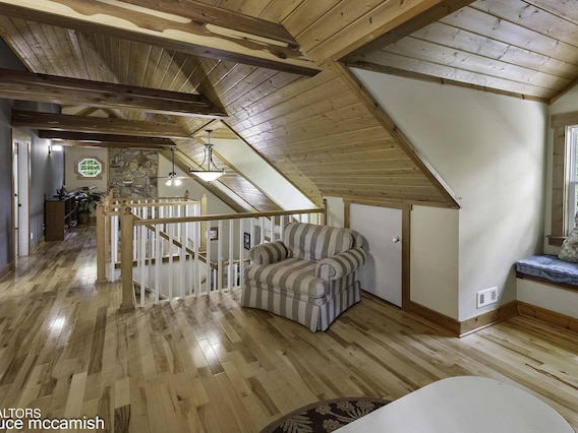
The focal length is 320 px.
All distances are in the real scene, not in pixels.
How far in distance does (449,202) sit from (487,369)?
1.24 meters

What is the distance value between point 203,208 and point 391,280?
347 cm

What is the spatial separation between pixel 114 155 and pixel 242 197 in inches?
169

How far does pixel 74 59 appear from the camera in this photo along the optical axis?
4.60 metres

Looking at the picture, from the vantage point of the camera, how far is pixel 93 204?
346 inches

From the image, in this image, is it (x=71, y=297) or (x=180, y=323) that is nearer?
(x=180, y=323)

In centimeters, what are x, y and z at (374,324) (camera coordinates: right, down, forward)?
(75, 96, 284)

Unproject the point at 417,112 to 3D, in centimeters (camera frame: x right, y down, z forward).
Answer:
(92, -75, 233)

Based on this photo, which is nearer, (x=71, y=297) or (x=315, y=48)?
(x=315, y=48)

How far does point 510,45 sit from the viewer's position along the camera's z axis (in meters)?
2.15

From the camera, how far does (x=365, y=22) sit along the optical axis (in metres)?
1.64

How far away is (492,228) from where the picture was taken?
9.46 feet

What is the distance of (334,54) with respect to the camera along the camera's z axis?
191 centimetres

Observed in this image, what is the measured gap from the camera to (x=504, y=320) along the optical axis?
9.92 feet

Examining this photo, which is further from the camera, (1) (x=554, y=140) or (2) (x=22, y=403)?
(1) (x=554, y=140)

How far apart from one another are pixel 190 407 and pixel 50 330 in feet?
5.38

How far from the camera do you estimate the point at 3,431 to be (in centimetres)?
152

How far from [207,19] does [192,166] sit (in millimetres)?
6707

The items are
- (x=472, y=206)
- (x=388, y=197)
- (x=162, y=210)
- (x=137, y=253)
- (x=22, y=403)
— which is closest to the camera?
(x=22, y=403)

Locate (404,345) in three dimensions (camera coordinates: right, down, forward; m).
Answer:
(0.89, 1.00, 2.50)

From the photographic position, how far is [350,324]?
111 inches

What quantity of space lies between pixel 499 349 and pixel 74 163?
10.4 m

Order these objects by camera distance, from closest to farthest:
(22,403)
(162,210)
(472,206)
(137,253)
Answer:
1. (22,403)
2. (472,206)
3. (137,253)
4. (162,210)
